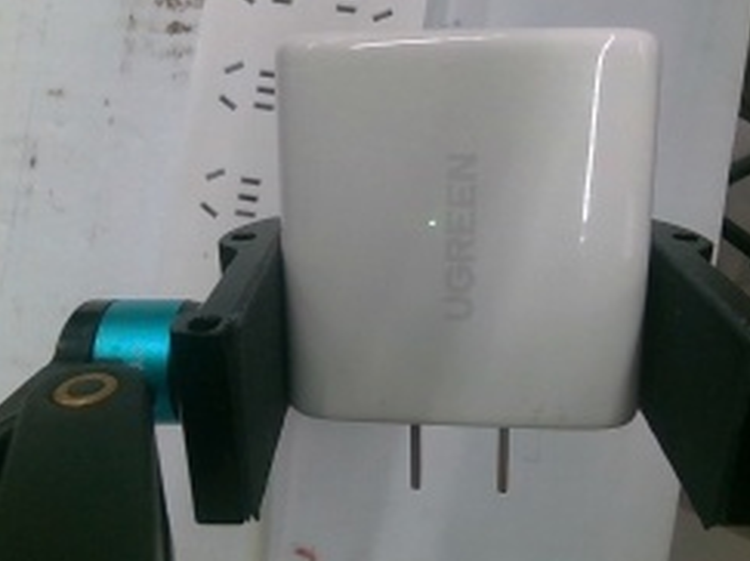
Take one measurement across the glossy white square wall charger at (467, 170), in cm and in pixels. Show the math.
Real size ≈ 5.2 cm
Edges: (467, 32), (467, 423)
Apparent size = 423 - 32 = 391 px
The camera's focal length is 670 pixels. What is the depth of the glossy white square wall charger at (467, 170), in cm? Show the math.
Depth = focal length * real size / apparent size = 670 * 5.2 / 391 = 8.9 cm
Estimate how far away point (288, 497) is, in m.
0.279
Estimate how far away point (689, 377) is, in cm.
8.3
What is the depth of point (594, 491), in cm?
27.2
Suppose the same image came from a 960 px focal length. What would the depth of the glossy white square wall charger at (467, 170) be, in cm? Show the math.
Depth = focal length * real size / apparent size = 960 * 5.2 / 391 = 12.8 cm
